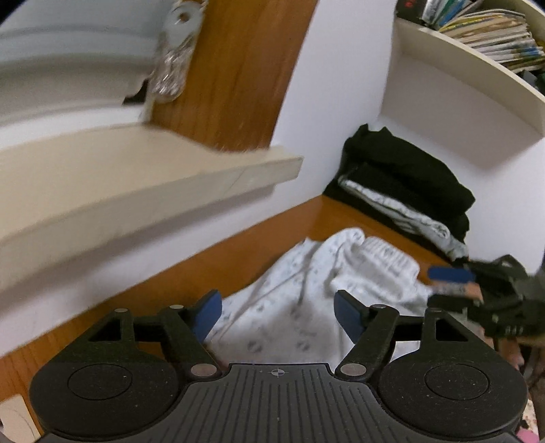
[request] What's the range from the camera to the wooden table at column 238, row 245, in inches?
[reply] 12.5
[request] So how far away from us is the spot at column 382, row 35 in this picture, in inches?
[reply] 16.2
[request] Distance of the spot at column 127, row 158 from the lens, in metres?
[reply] 0.156
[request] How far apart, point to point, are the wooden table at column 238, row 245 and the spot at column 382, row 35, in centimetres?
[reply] 53.1
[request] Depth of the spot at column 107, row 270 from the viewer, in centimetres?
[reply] 17.2
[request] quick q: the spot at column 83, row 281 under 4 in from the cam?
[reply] No.
